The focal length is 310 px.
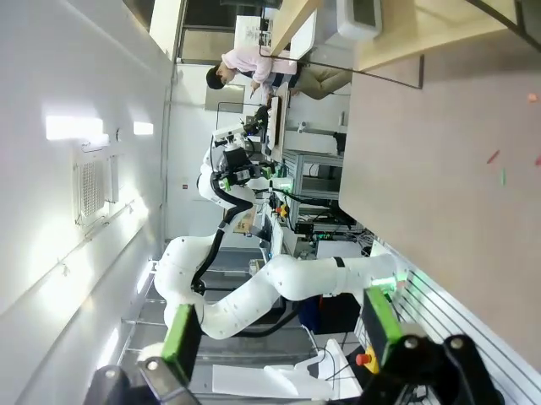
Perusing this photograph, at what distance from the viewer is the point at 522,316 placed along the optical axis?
29.2 centimetres
